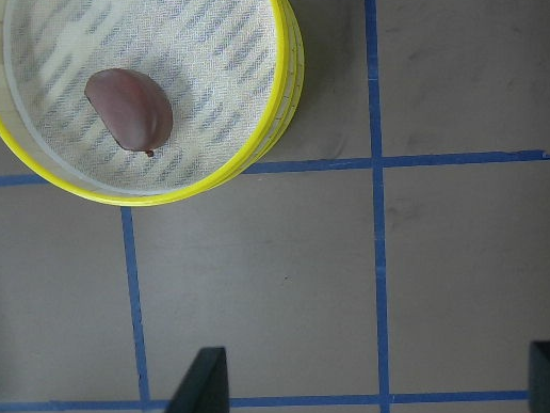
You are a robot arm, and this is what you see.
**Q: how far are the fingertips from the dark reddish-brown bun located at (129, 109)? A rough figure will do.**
27 centimeters

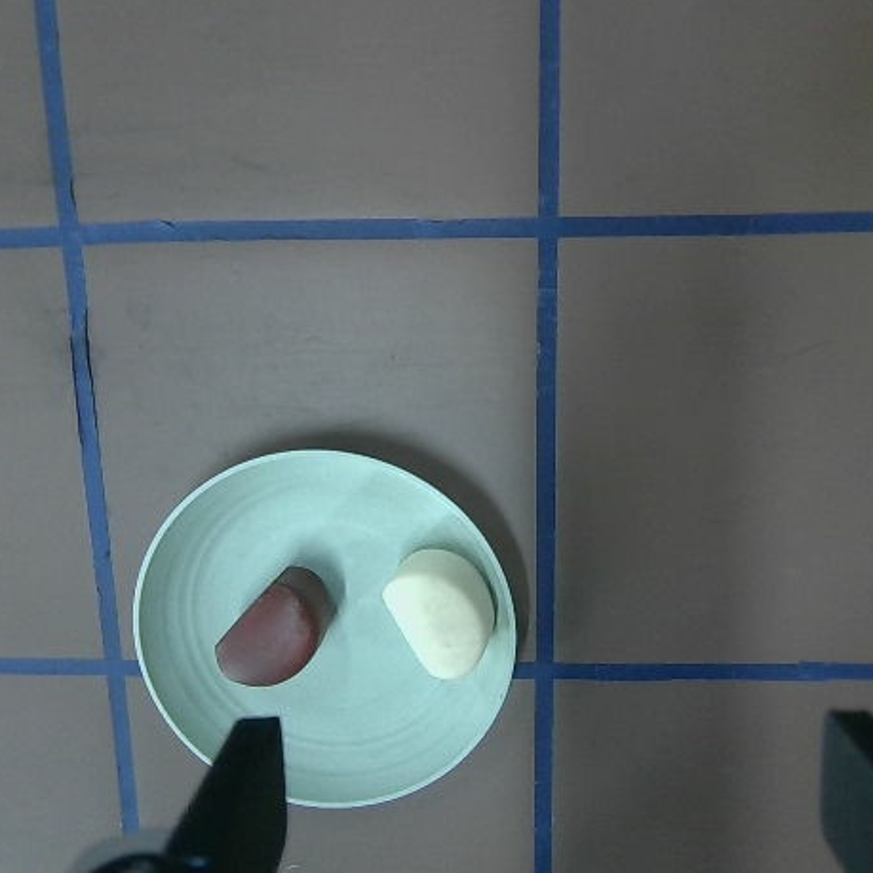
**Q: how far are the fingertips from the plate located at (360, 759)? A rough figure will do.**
36 centimeters

